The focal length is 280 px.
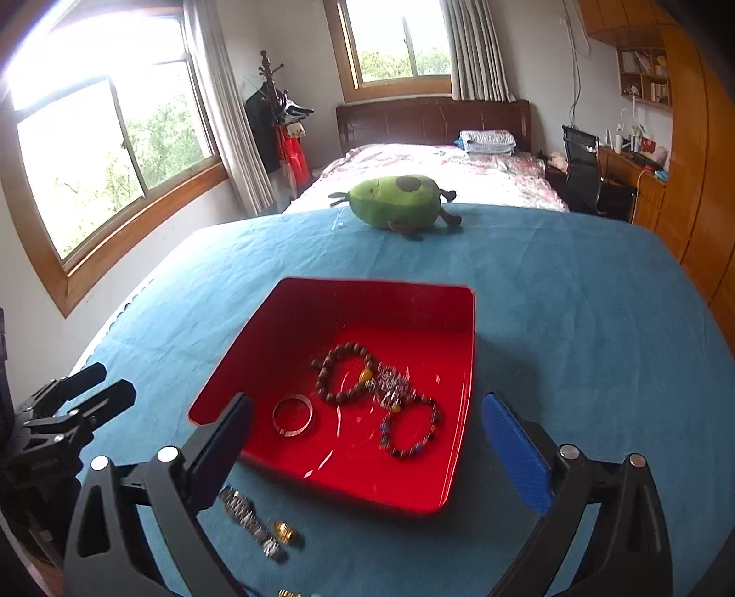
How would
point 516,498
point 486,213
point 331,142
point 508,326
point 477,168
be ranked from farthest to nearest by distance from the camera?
point 331,142 > point 477,168 > point 486,213 > point 508,326 > point 516,498

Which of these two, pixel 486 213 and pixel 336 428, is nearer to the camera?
pixel 336 428

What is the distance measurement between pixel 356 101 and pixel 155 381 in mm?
2809

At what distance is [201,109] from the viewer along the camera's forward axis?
4.475ft

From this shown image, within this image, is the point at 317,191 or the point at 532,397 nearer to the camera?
the point at 532,397

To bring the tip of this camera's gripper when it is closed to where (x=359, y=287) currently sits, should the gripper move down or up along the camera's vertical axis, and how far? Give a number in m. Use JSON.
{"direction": "up", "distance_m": 0.068}

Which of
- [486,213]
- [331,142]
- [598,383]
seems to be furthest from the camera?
[331,142]

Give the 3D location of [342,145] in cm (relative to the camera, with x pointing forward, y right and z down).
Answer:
(240.4, -24.1, -163.7)

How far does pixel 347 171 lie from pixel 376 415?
6.969 ft

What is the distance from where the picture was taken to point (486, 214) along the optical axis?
542 millimetres

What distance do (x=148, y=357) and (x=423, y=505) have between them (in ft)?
1.646

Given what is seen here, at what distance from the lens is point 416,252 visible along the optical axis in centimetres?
47.3

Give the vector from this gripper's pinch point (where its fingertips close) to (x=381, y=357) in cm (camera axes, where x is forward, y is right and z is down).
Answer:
(20.0, 1.6, 1.7)

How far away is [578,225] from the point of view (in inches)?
18.63

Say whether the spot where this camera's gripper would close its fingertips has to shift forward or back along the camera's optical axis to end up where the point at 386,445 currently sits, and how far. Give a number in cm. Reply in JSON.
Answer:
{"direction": "forward", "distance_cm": 11.7}

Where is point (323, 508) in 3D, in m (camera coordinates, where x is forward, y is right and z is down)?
(0.211, -0.040, 0.179)

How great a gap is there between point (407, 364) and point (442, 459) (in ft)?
0.393

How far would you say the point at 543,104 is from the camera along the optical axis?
165.1 cm

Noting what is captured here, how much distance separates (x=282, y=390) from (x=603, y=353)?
15.97 inches

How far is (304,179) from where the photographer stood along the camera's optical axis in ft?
7.138

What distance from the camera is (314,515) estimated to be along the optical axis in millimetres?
207

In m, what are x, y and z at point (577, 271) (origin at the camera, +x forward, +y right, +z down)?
(0.371, 0.351, -0.069)

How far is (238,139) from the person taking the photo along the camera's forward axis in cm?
156.8

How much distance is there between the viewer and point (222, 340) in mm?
398

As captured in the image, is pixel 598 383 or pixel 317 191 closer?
pixel 598 383

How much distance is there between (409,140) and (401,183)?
2.235 m

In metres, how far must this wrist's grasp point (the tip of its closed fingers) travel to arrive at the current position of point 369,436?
0.157
